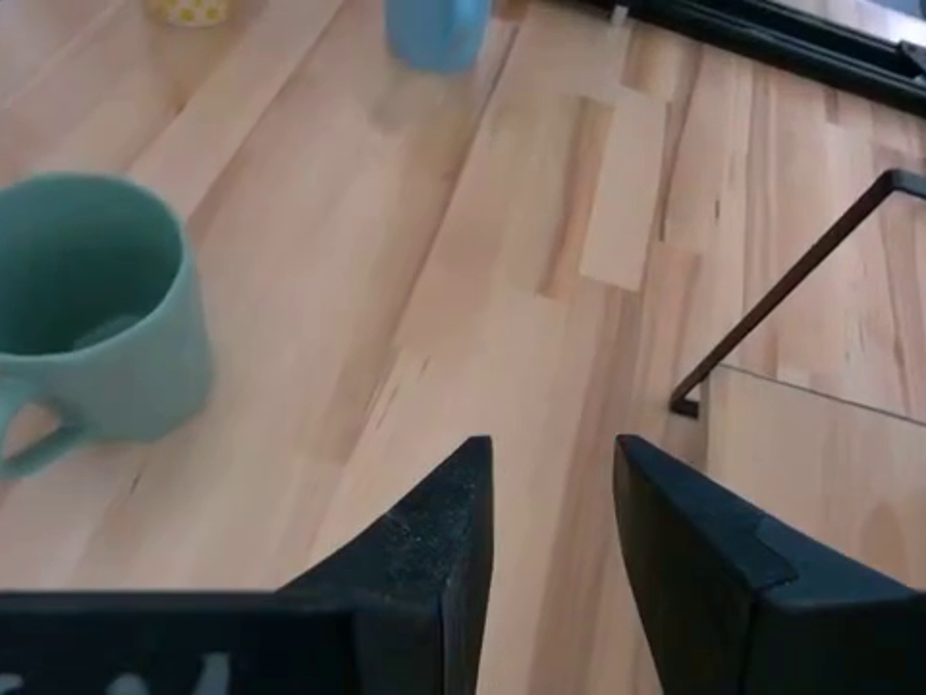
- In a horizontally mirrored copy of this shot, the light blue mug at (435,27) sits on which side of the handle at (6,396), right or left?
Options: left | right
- left
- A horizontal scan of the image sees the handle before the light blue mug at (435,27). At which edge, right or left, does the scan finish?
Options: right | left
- right
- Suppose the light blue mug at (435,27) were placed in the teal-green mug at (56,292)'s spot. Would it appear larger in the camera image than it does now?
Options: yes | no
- yes
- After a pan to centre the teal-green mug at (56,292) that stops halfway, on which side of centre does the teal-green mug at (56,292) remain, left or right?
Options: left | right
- left
